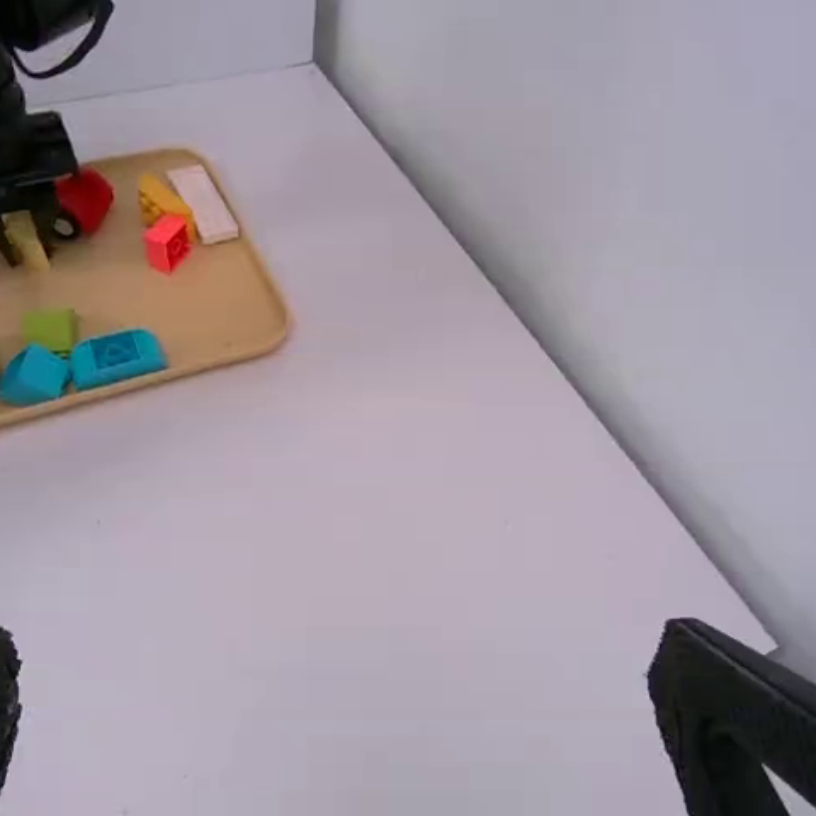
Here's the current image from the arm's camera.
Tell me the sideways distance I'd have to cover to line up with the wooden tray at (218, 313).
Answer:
About 3.7in left, I think.
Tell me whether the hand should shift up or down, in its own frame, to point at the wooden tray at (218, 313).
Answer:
You'd move down.
